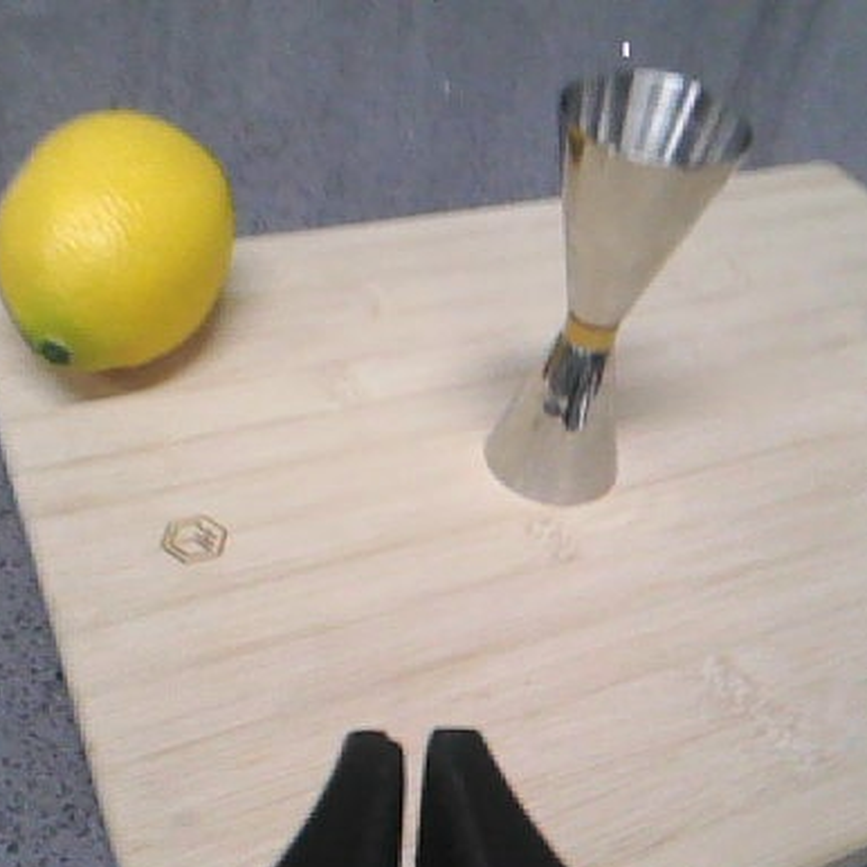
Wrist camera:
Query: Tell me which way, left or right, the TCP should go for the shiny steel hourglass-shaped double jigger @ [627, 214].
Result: right
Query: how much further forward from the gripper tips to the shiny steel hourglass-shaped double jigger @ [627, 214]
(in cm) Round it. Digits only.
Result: 17
